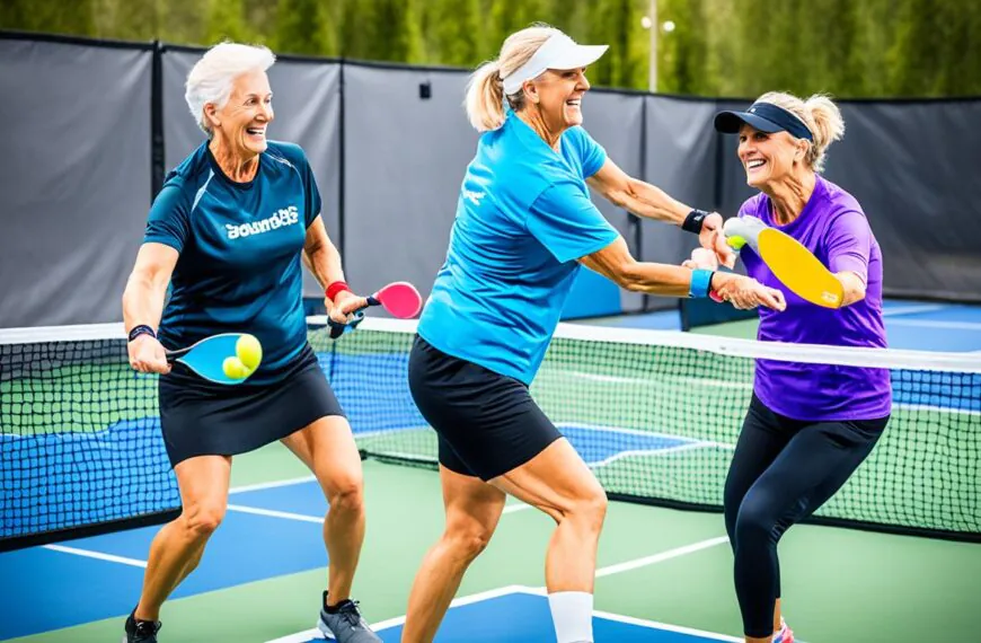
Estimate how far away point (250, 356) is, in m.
4.27
